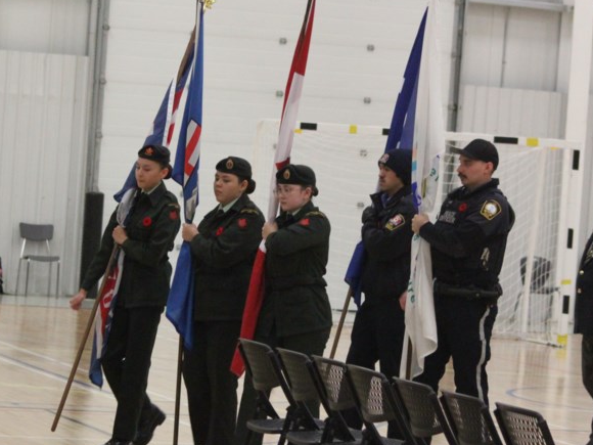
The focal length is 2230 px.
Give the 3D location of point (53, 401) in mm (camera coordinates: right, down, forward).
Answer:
(-1735, 1279, 15962)

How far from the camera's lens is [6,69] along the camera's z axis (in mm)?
32868

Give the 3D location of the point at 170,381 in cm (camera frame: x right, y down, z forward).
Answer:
(-107, 134, 1886)

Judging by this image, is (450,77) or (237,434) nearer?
(237,434)

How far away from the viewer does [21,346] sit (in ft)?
71.3

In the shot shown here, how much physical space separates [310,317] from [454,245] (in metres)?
0.83

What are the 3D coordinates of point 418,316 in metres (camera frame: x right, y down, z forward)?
(0.62, 0.48, 11.26)

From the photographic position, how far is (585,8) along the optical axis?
110 feet

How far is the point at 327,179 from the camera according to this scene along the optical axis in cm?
3291

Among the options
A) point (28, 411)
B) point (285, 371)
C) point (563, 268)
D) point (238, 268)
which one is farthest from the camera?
point (563, 268)

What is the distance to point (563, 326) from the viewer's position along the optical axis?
29.4 m

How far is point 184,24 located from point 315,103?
2355mm

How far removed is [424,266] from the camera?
447 inches

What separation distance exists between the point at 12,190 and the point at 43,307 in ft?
12.6

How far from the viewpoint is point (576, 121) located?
111ft

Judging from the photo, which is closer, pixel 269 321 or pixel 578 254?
pixel 269 321

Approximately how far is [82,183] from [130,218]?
822 inches

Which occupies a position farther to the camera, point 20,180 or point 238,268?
point 20,180

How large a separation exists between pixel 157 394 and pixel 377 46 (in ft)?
57.7

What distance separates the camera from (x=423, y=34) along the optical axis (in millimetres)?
13059

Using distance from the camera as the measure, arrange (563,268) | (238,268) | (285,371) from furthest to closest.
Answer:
(563,268) > (238,268) > (285,371)

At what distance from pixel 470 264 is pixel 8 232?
2204 cm

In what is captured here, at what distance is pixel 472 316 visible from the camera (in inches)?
455
